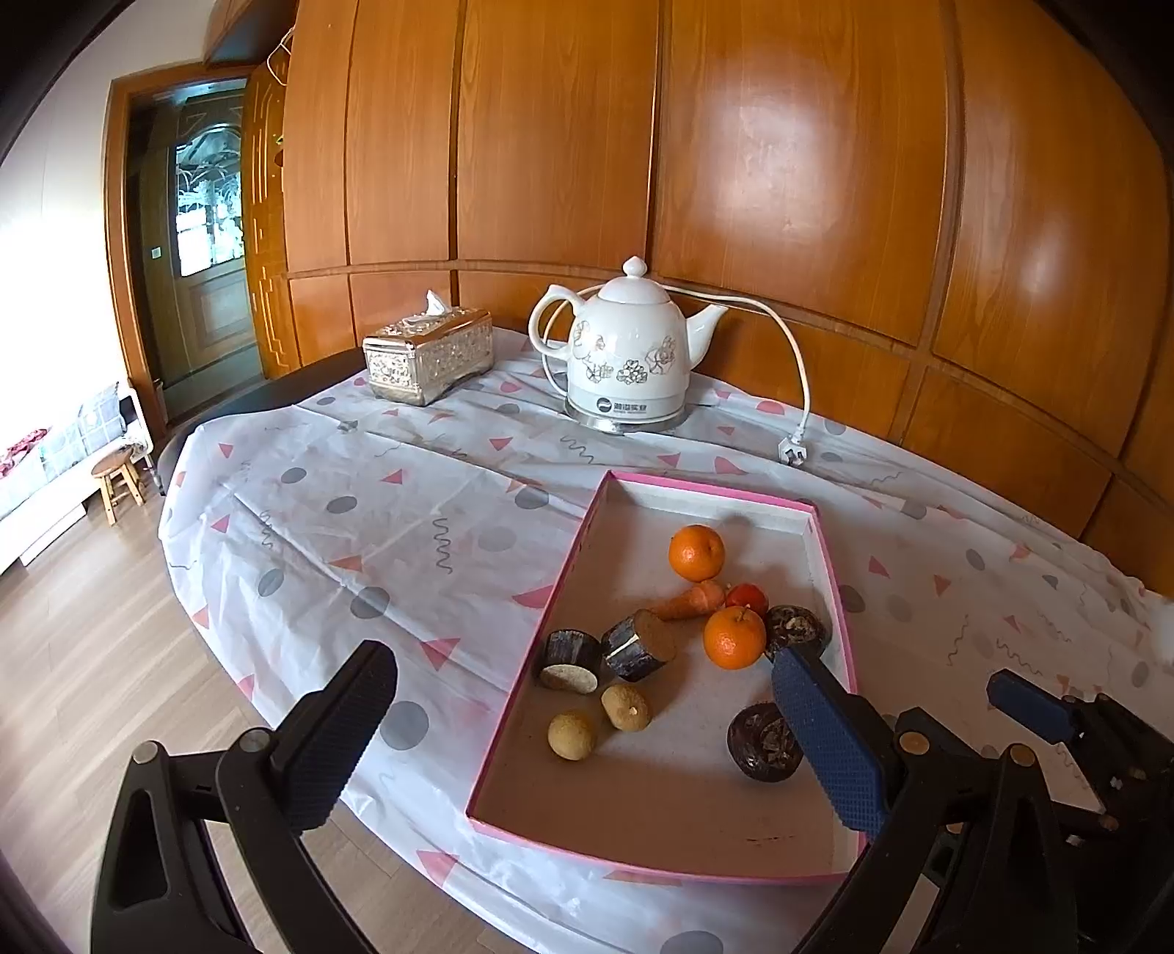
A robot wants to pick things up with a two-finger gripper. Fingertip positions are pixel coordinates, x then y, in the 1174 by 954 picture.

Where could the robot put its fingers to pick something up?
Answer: [[566, 779], [572, 708]]

